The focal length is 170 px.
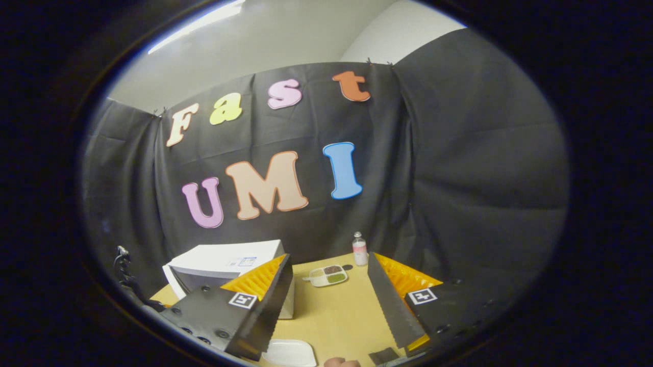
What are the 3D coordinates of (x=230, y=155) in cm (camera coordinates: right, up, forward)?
(-49.8, 18.2, 71.9)

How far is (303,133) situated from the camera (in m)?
0.793

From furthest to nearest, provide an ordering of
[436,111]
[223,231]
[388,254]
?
[388,254]
[223,231]
[436,111]

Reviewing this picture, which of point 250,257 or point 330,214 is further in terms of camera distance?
point 330,214

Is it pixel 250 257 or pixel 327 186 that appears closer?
pixel 250 257

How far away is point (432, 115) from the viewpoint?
645 mm

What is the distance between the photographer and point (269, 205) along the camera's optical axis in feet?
2.527

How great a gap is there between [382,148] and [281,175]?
0.549 meters

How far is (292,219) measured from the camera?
79.5 centimetres

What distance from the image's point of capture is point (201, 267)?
328mm

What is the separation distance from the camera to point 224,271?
32.6 centimetres

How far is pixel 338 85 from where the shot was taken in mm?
808

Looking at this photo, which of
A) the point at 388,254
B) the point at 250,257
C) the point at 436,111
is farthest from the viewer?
the point at 388,254

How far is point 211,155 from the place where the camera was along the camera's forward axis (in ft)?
2.265

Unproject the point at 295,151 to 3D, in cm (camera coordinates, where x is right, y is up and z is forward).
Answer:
(-16.2, 20.1, 79.0)

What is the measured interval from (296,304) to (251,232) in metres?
0.482

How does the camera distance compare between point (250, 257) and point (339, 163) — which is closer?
point (250, 257)

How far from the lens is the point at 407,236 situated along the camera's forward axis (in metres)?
0.887

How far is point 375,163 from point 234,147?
750 mm

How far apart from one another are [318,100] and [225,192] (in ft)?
2.476

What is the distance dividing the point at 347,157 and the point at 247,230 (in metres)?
0.684

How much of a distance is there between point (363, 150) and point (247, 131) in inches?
24.74

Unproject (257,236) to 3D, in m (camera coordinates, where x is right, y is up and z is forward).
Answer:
(-0.368, -0.299, 0.773)
